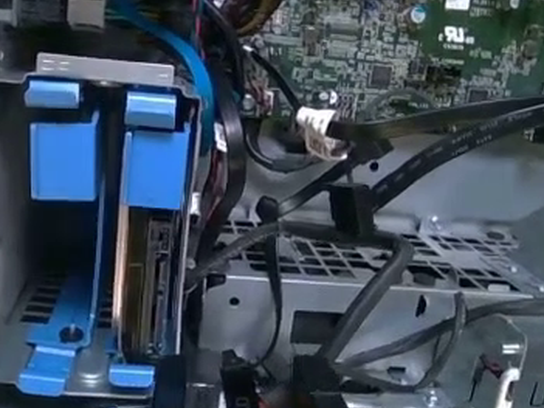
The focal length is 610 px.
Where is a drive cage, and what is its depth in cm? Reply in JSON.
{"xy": [103, 67], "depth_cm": 19.6}
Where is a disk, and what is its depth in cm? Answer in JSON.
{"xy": [140, 278], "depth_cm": 22.0}
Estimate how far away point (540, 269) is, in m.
0.309
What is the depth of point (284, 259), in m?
0.303
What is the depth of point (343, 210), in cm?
16.9
